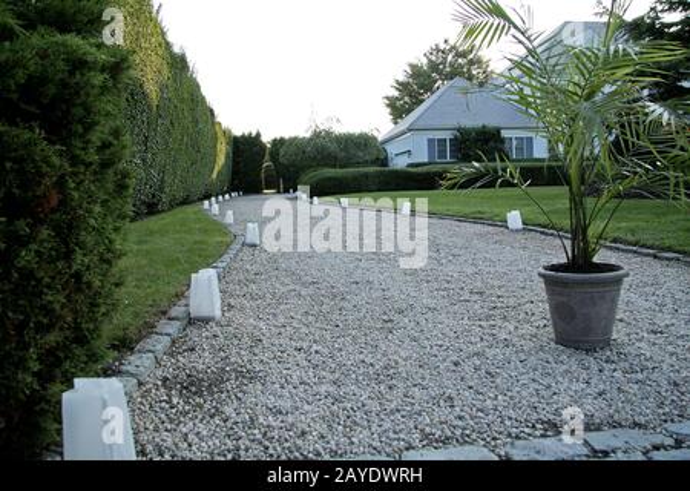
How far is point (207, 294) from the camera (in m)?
4.219
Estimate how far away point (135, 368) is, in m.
3.111
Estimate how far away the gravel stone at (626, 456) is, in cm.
218.8
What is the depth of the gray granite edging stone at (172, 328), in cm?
386.5
